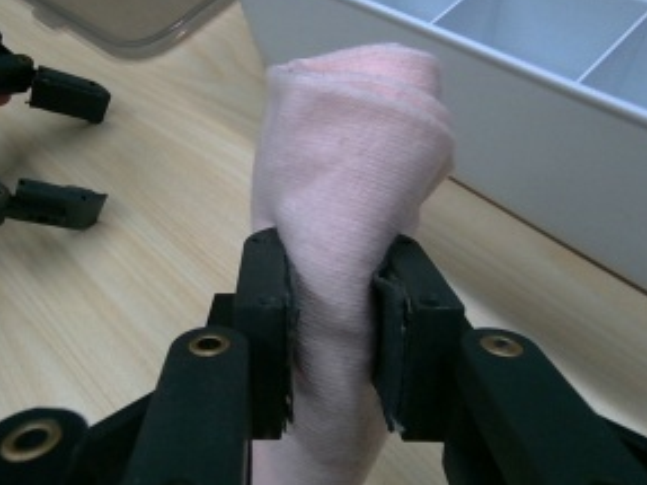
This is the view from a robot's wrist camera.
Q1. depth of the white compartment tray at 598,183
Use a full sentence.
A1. The distance from the camera to the white compartment tray at 598,183 is 161 millimeters.

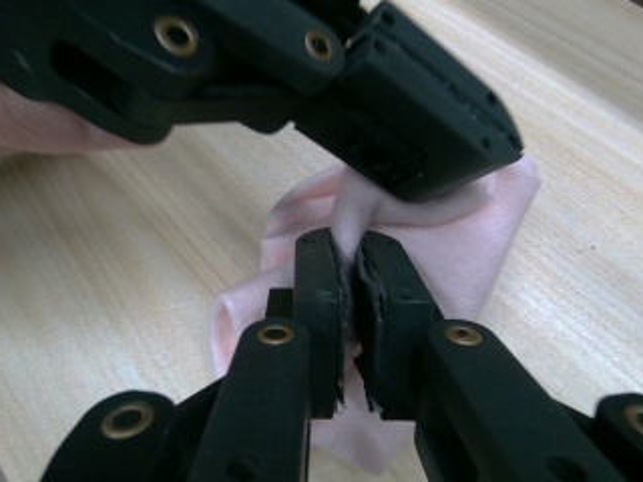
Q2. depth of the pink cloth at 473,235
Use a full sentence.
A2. The distance from the camera to the pink cloth at 473,235 is 95 millimeters.

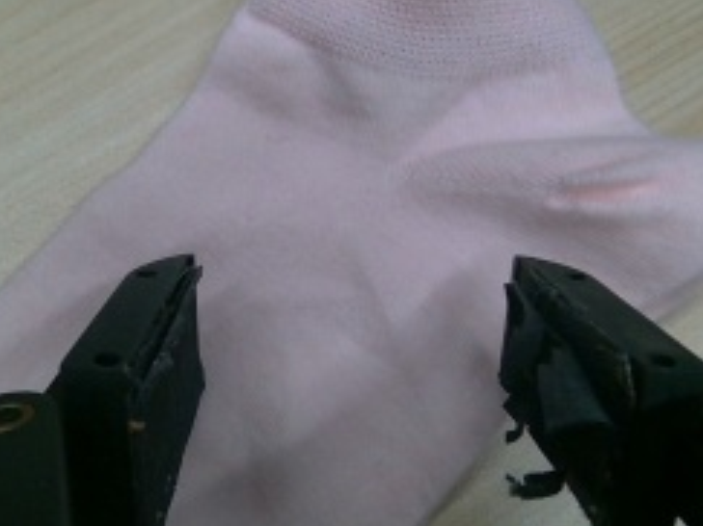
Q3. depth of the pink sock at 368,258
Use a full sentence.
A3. The distance from the camera to the pink sock at 368,258 is 119 millimeters.

